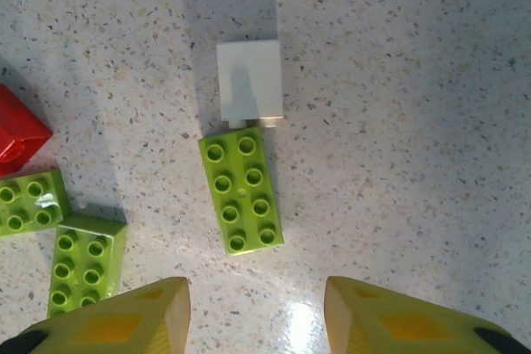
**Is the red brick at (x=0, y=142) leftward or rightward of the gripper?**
Left

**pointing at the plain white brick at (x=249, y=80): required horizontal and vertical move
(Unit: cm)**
0 centimeters left and 4 centimeters up

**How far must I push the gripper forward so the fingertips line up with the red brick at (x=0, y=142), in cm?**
About 8 centimeters

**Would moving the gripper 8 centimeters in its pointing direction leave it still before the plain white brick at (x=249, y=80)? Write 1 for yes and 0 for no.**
1

